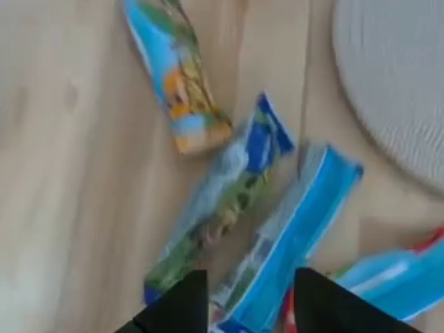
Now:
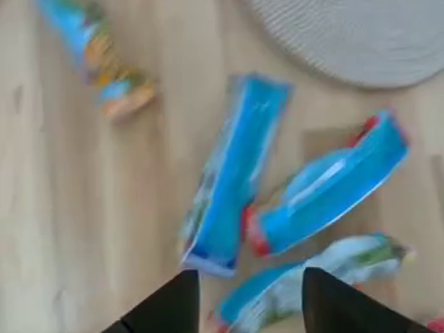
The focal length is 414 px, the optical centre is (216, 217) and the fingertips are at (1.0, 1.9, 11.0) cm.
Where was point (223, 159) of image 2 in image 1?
[284, 226]
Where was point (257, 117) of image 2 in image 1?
[326, 191]
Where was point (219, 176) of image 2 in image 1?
[276, 246]
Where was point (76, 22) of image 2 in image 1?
[165, 38]
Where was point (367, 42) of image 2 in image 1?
out of view
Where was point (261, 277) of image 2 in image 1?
out of view
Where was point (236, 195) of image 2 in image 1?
[288, 272]
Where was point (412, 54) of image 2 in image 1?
out of view
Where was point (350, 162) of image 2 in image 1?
[414, 267]
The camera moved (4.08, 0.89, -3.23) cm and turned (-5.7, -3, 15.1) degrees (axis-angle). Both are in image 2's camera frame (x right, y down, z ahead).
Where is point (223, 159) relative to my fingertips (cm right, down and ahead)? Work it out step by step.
Same point in image 1: (284, 226)
Lens distortion: small
Without the rotation = (284, 226) rotated by (5.7, 3, -15.1) degrees = (301, 164)
Parallax in x = 301 − 223 = 78 px
Pixels from centre = 301 − 216 = 85 px
Depth = (focal length × move right − pixels from centre × move ahead) / parallax = (414 × 4.08 − 85 × (-3.23)) / 78 = (1689.12 − (-274.55)) / 78 = 1963.67 / 78 = 25.2 cm
Right of the camera = (x − centre x) × depth / focal length = (223 − 216) × 25.2 / 414 = 0.4 cm
Down from the camera = (y − centre y) × depth / focal length = (159 − 217) × 25.2 / 414 = -3.5 cm
Offset = (right, down, depth) − fingertips = (0.4, -3.5, 25.2) − (1.0, 1.9, 11.0) = (-0.6, -5.4, 14.2) cm
If I closed now, would that point be between the fingertips? no
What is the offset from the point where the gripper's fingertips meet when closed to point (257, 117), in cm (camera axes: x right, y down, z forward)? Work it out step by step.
Same point in image 1: (326, 191)
Lens distortion: small
Without the rotation = (326, 191) rotated by (5.7, 3, -15.1) degrees = (335, 117)
Parallax in x = 335 − 257 = 78 px
Pixels from centre = 335 − 216 = 119 px
Depth = (focal length × move right − pixels from centre × move ahead) / parallax = (414 × 4.08 − 119 × (-3.23)) / 78 = (1689.12 − (-384.37)) / 78 = 2073.49 / 78 = 26.6 cm
Right of the camera = (x − centre x) × depth / focal length = (257 − 216) × 26.6 / 414 = 2.6 cm
Down from the camera = (y − centre y) × depth / focal length = (117 − 217) × 26.6 / 414 = -6.4 cm
Offset = (right, down, depth) − fingertips = (2.6, -6.4, 26.6) − (1.0, 1.9, 11.0) = (1.6, -8.3, 15.6) cm
If I closed now, would that point be between the fingertips? no
